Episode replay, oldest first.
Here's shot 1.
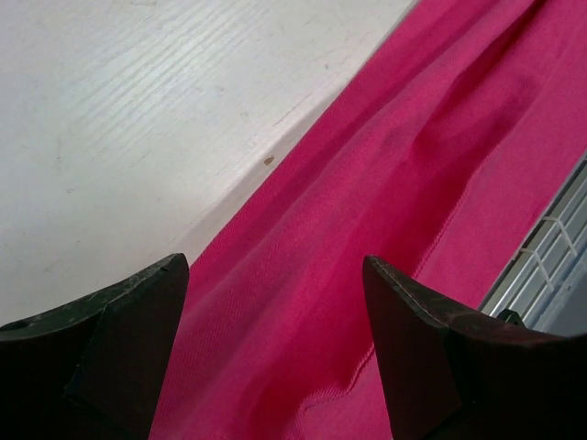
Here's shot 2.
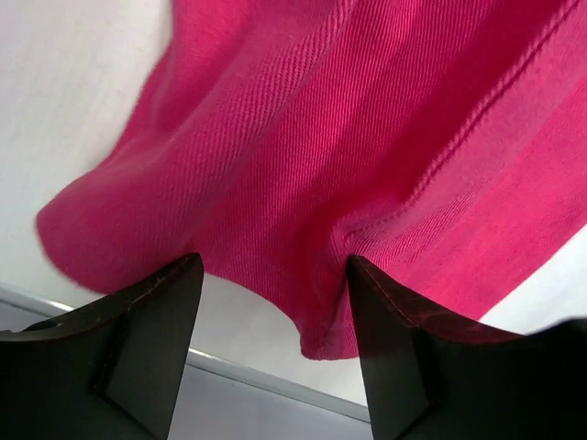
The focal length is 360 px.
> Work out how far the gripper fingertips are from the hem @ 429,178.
2.7 inches
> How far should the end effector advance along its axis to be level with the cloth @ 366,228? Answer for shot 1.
2.6 inches
